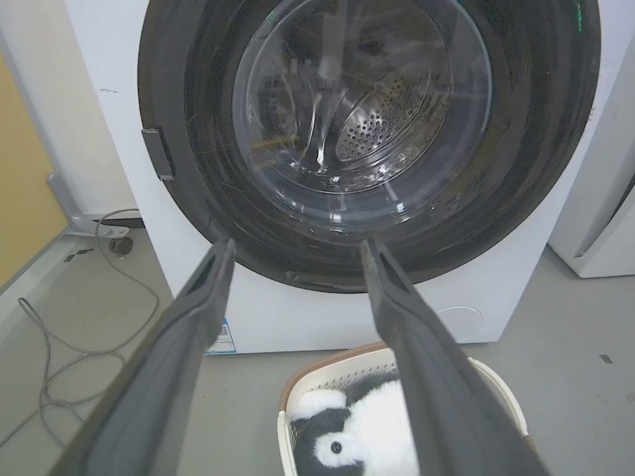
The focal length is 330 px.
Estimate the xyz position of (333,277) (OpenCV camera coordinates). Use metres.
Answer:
(0.023, 0.058, 0.487)

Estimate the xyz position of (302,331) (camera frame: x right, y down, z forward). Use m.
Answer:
(-0.029, 0.174, 0.609)

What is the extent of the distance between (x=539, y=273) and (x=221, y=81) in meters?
0.875

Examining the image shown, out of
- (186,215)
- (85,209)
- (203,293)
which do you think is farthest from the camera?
(85,209)

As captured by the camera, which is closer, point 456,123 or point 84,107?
point 456,123

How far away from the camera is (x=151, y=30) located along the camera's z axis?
0.293m

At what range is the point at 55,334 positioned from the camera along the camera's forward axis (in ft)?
2.437

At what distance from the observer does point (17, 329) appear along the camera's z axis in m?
0.760

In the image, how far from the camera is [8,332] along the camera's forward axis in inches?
29.59

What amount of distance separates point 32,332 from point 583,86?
1.134 meters

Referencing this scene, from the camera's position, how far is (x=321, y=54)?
0.369 m

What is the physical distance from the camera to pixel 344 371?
0.511 metres

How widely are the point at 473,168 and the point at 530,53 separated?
0.136m

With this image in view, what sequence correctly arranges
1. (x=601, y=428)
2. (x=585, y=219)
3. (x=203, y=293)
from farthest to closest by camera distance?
(x=585, y=219) > (x=601, y=428) > (x=203, y=293)

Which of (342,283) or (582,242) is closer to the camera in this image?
(342,283)

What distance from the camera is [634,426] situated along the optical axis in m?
0.535

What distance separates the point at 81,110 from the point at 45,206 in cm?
29.6

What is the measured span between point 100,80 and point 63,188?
0.793 meters

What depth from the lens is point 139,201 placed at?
0.432 meters

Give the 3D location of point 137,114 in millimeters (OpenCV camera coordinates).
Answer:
(-210, -144, 362)

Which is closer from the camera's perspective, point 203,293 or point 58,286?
point 203,293

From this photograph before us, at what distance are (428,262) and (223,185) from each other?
30.1 centimetres

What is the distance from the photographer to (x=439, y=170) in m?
0.451
